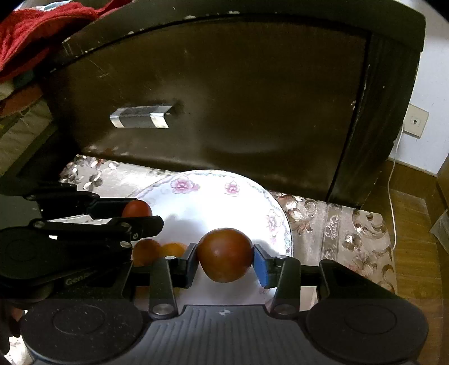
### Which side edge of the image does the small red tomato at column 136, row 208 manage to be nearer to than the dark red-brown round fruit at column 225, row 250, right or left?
Left.

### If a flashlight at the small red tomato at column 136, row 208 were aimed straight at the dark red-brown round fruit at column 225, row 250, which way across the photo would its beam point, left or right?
Right.

